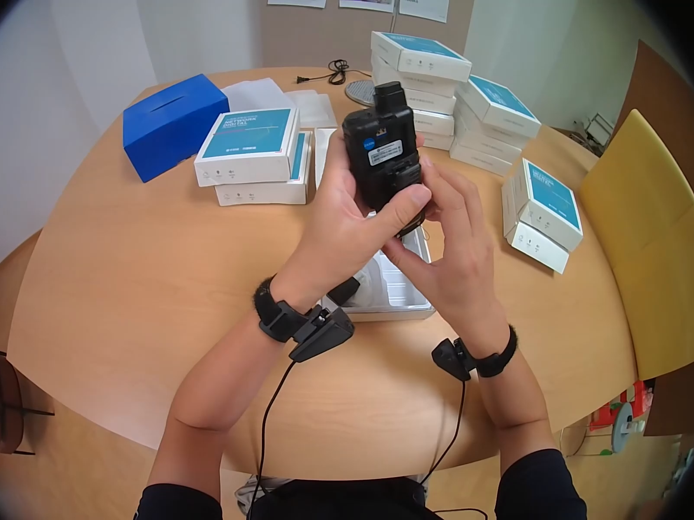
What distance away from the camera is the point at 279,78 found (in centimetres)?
75.9

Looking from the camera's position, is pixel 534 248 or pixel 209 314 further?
pixel 534 248

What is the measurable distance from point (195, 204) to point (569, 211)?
823 mm

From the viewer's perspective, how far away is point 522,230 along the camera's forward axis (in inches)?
18.57

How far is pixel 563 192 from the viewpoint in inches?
18.89

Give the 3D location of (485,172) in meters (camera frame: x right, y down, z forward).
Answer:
(0.376, -0.238, 0.626)

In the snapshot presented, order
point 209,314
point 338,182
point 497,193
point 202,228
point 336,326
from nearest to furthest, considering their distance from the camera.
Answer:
point 338,182
point 336,326
point 209,314
point 202,228
point 497,193

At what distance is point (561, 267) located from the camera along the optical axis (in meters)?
0.47

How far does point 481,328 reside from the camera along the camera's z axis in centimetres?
23.9

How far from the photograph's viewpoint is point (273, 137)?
1.396 feet

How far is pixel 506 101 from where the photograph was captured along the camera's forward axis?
0.46 metres

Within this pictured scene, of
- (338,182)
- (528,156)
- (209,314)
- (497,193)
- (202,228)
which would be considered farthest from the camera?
(528,156)

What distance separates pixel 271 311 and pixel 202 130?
508mm

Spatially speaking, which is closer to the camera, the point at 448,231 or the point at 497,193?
the point at 448,231

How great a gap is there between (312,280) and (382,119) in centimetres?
13.5

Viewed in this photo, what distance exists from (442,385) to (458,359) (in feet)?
0.36

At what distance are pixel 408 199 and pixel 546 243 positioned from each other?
1.577 ft

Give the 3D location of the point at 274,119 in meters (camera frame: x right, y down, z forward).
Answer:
(-0.134, -0.273, 0.450)

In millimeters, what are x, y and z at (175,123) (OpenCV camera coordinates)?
(-374, -311, 446)

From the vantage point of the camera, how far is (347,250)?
0.20m

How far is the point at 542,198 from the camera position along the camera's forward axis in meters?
0.45

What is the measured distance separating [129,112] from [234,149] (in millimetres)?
446
